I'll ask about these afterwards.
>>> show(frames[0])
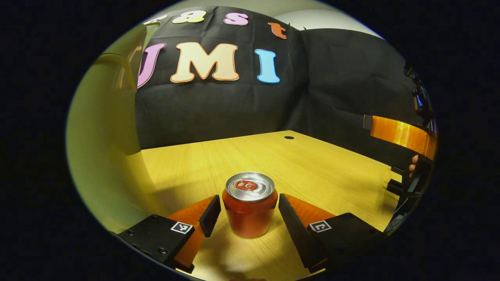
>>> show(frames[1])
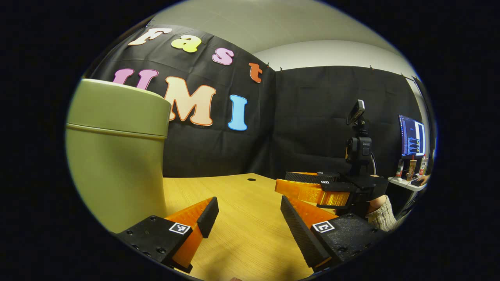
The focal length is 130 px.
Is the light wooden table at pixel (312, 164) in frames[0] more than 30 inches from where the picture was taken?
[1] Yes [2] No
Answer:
[2] No
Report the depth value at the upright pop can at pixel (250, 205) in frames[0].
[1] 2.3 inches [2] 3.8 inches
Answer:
[2] 3.8 inches
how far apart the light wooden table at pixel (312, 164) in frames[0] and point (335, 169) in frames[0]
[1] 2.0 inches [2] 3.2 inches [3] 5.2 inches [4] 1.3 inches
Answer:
[2] 3.2 inches
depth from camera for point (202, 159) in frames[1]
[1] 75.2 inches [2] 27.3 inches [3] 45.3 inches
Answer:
[2] 27.3 inches
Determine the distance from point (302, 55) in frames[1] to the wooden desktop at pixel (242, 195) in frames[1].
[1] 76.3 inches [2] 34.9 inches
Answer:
[1] 76.3 inches
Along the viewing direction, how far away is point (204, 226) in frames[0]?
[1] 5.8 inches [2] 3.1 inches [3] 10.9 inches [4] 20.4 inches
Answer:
[2] 3.1 inches
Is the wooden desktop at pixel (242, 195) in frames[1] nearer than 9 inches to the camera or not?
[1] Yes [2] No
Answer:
[2] No
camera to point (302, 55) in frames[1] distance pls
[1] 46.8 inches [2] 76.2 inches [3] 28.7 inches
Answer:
[1] 46.8 inches
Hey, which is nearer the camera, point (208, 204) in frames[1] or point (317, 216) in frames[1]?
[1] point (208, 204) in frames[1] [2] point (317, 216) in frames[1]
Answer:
[2] point (317, 216) in frames[1]
